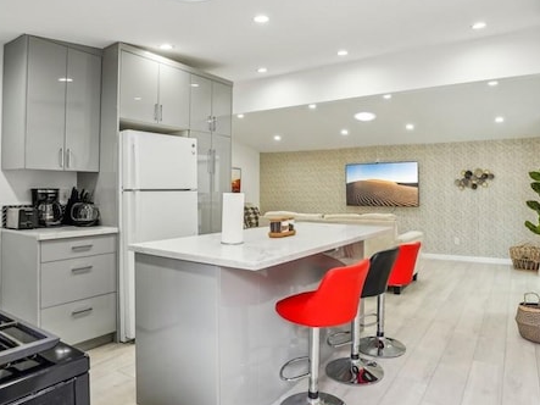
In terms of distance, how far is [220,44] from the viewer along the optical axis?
3744mm

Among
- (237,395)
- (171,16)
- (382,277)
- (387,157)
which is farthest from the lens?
(387,157)

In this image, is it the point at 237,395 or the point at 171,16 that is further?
the point at 171,16

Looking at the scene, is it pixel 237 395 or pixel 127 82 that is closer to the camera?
pixel 237 395

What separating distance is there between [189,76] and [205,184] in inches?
42.7

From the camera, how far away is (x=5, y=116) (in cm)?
359

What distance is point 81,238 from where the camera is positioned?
11.0ft

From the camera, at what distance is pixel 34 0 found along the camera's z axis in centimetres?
284

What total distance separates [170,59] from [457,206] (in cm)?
537

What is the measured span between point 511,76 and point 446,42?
65cm

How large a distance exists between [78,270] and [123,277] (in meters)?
0.35

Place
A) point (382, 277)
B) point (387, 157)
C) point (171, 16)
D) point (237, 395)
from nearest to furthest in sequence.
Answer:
point (237, 395), point (382, 277), point (171, 16), point (387, 157)

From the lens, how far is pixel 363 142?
757 cm

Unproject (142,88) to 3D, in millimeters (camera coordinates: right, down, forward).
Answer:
(-1119, -1005, 3712)

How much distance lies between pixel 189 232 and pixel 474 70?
9.93 ft

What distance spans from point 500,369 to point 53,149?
382cm

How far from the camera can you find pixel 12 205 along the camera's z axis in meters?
3.66

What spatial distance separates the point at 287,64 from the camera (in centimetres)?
440

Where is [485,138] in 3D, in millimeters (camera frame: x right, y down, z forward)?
(3586, -1062, 6558)

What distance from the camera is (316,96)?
15.0 feet

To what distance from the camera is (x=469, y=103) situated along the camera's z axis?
5155mm

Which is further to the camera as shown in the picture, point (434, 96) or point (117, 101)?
point (434, 96)

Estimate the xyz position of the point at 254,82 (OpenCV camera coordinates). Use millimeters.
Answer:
(-185, -1488, 5115)
